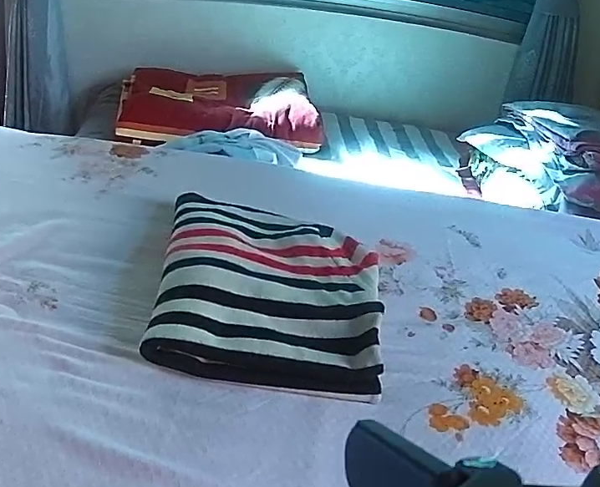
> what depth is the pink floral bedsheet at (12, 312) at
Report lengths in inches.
approx. 21.8 inches
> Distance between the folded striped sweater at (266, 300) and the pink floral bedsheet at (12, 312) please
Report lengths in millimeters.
approx. 249 millimeters
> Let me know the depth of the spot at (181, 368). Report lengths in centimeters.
approx. 53.1 centimeters
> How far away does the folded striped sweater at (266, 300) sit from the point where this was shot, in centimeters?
approx. 58.1 centimeters
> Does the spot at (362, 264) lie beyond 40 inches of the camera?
no
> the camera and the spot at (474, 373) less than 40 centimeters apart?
no
